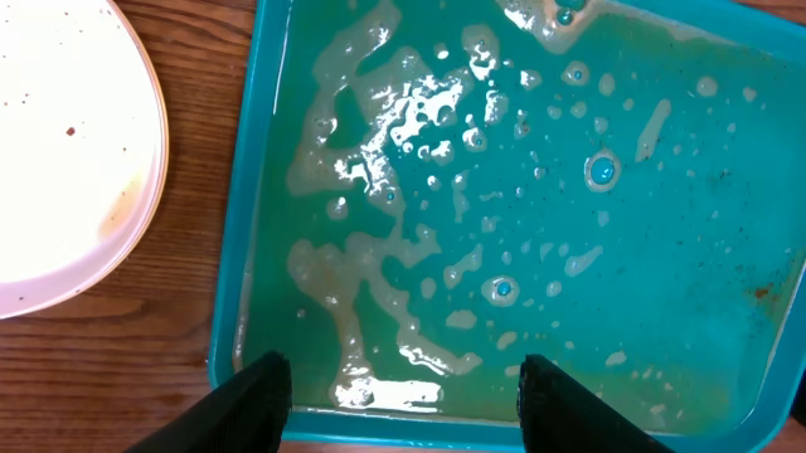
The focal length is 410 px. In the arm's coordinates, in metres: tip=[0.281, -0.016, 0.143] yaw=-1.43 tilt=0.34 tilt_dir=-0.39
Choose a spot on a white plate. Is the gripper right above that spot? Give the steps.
White plate: pixel (82, 106)
Going straight down, the gripper lands at: (359, 244)
Offset right in the picture ≈ -0.135 m
Offset up in the picture ≈ 0.074 m
Picture right, in the arm's axes = (cos(yaw), sin(yaw)) = (cos(-1.43), sin(-1.43)) = (0.140, -0.990)
Picture up, in the arm's axes = (-sin(yaw), cos(yaw)) = (0.990, 0.140)
Move = offset right · picture right + offset up · picture up = -0.135 · (0.140, -0.990) + 0.074 · (0.990, 0.140) = (0.054, 0.144) m
Target = tip + move = (0.281, -0.016) + (0.054, 0.144) = (0.335, 0.128) m
Distance to move = √(0.054² + 0.144²) = 0.154 m
Lined up (within 0.02 m)? 0.154 ≥ 0.02, so no
